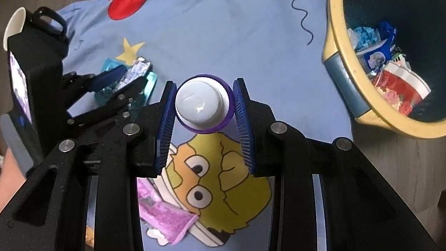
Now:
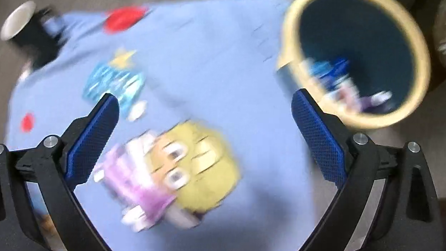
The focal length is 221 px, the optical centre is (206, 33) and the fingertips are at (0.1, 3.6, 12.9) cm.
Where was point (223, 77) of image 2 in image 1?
[254, 70]
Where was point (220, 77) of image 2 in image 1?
[250, 69]
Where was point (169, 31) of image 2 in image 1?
[182, 10]
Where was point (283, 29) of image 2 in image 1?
[329, 4]
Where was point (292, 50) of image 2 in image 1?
[341, 33]
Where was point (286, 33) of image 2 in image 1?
[333, 9]
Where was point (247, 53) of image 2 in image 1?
[283, 35]
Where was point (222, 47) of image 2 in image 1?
[249, 27]
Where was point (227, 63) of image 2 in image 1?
[258, 49]
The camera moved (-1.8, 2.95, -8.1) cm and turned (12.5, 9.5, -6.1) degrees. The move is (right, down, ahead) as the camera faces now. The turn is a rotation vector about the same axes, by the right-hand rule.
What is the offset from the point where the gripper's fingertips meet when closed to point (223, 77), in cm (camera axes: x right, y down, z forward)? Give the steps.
Same point in image 1: (254, 70)
Lens distortion: small
With the camera's turn undone = (254, 70) rotated by (-12.5, -9.5, 6.1) degrees = (211, 124)
Parallax in y = 124 - 77 = 47 px
Pixels from centre = 124 - 33 = 91 px
Depth = (focal length · move down - pixels from centre · move ahead) / parallax = (221 · 2.95 - 91 · (-8.1)) / 47 = (651.95 - (-737.1)) / 47 = 1389.05 / 47 = 29.6 cm
Right of the camera ≈ 2.4 cm
Down from the camera ≈ 6.1 cm
From the fingertips = (right, down, depth) - fingertips = (2.4, 6.1, 29.6) - (0.1, 3.6, 12.9) = (2.3, 2.5, 16.7) cm
Would closing now pinch that exact spot? no
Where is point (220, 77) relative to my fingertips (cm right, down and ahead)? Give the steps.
Same point in image 1: (250, 69)
Lens distortion: small
With the camera's turn undone = (250, 69) rotated by (-12.5, -9.5, 6.1) degrees = (207, 123)
Parallax in y = 123 - 77 = 46 px
Pixels from centre = 123 - 33 = 90 px
Depth = (focal length · move down - pixels from centre · move ahead) / parallax = (221 · 2.95 - 90 · (-8.1)) / 46 = (651.95 - (-729)) / 46 = 1380.95 / 46 = 30.0 cm
Right of the camera ≈ 2.0 cm
Down from the camera ≈ 6.1 cm
From the fingertips = (right, down, depth) - fingertips = (2.0, 6.1, 30.0) - (0.1, 3.6, 12.9) = (1.9, 2.5, 17.1) cm
Would closing now pinch that exact spot? no
